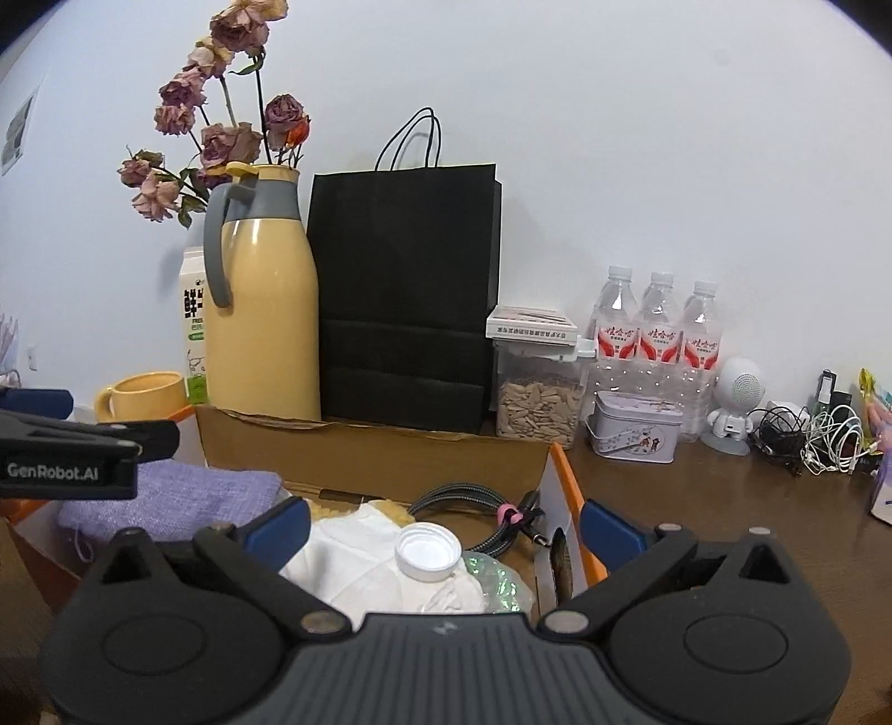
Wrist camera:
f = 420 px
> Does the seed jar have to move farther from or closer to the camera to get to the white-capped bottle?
closer
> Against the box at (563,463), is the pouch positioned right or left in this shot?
left
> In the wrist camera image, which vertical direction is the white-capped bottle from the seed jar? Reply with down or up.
down
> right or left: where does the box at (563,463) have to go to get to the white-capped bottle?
left
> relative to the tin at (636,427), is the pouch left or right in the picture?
left
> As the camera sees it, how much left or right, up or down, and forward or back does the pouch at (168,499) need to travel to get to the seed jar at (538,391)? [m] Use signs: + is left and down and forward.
[-0.280, -0.074, 0.249]
